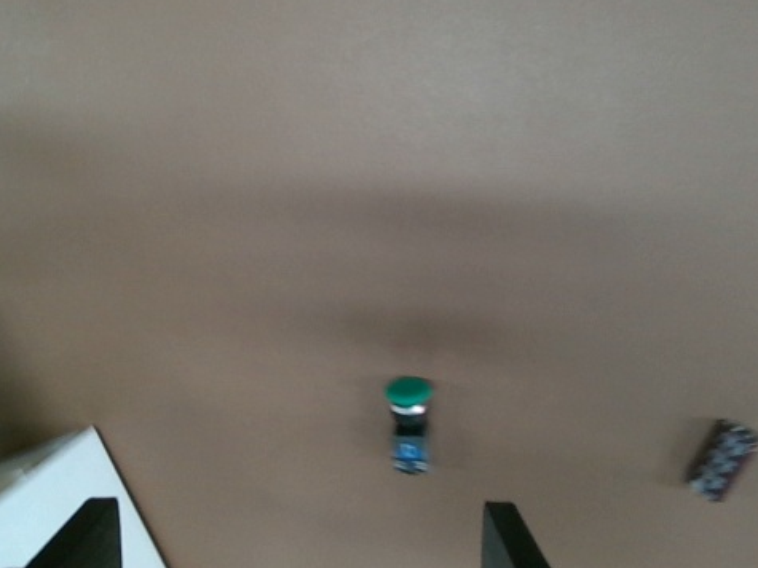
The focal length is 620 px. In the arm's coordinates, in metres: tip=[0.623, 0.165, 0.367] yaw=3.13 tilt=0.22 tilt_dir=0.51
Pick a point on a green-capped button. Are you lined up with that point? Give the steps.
Green-capped button: pixel (407, 418)
Going straight down, the gripper lands at: (416, 265)
Offset right in the picture ≈ -0.004 m
Offset up in the picture ≈ -0.125 m
Picture right, in the arm's axes = (cos(yaw), sin(yaw)) = (cos(3.13), sin(3.13)) = (-1.000, 0.012)
Picture up, in the arm's axes = (-sin(yaw), cos(yaw)) = (-0.012, -1.000)
Move = offset right · picture right + offset up · picture up = -0.004 · (-1.000, 0.012) + (-0.125) · (-0.012, -1.000) = (0.005, 0.125) m
New position = tip + move = (0.623, 0.165) + (0.005, 0.125) = (0.628, 0.290) m
Distance to move = √(0.005² + 0.125²) = 0.125 m
Lined up (within 0.02 m)? 0.125 ≥ 0.02, so no
